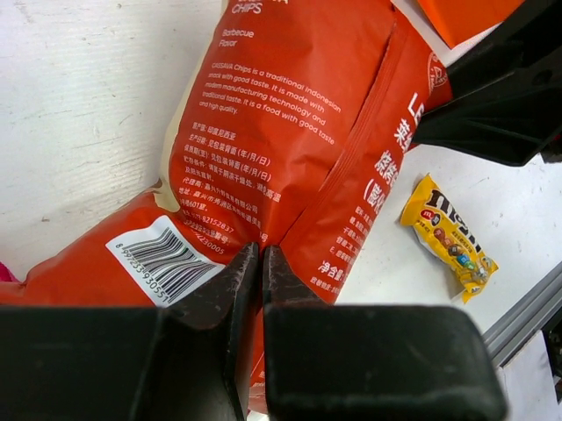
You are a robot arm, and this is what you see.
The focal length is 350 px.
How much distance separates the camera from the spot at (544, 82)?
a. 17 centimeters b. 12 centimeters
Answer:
a
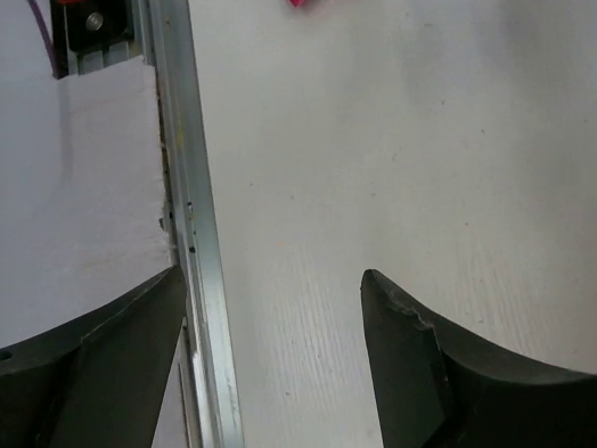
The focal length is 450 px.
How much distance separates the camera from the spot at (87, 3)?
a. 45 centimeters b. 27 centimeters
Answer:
a
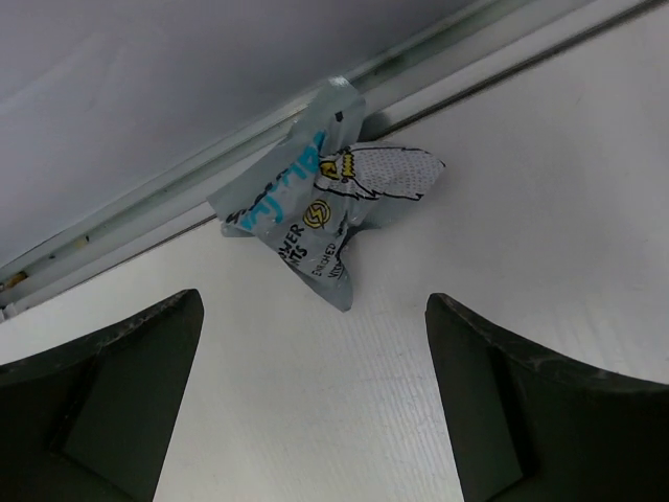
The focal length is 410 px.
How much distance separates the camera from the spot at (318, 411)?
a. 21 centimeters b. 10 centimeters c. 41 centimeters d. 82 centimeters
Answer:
a
